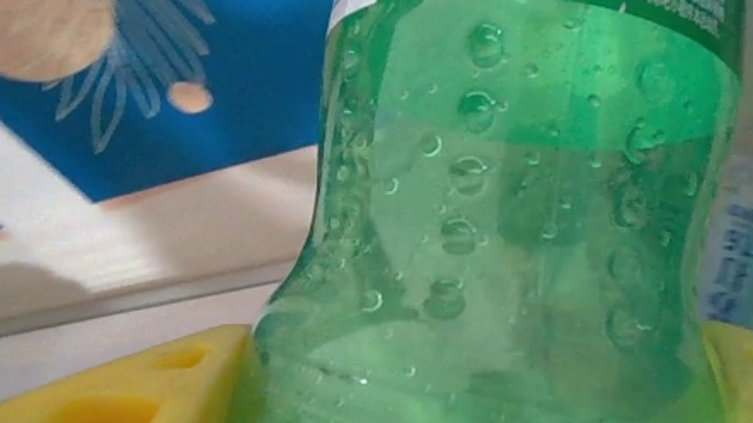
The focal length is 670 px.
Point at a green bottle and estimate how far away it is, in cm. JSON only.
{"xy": [479, 357], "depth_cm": 6.9}
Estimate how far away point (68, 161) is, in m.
0.640
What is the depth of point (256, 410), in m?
0.075
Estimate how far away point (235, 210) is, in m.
0.681
